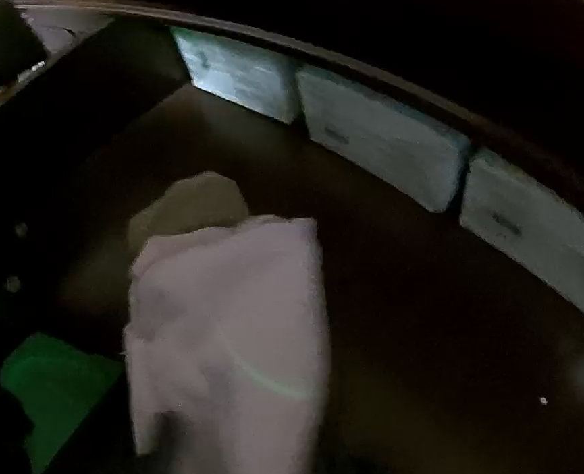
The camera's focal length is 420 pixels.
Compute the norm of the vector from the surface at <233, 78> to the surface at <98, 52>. 8.7 cm
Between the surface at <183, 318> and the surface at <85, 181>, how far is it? 18.8 cm
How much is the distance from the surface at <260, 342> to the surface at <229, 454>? 2.8 cm
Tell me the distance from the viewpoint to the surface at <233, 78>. 24.8 cm
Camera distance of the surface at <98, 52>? 22.5 cm
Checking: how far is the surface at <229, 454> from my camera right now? 8.7 cm
